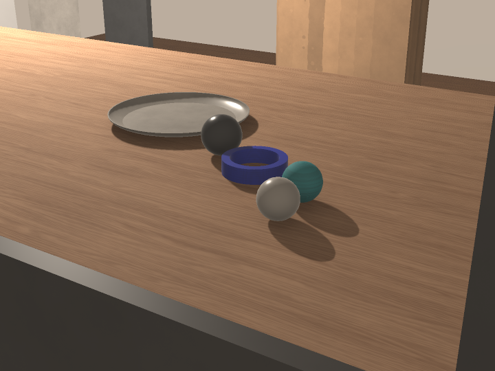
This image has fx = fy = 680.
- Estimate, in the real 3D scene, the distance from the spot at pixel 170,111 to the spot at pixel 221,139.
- Around 279 millimetres.
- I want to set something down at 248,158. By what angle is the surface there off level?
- Around 90 degrees.
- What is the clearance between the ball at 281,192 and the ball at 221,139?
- Around 192 millimetres.
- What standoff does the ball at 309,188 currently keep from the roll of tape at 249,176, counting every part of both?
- Around 46 millimetres.
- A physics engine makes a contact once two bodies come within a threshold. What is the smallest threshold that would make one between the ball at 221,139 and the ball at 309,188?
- Around 155 millimetres.
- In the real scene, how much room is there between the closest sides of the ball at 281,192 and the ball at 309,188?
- Around 10 millimetres.
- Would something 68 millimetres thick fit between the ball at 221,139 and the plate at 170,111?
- No.
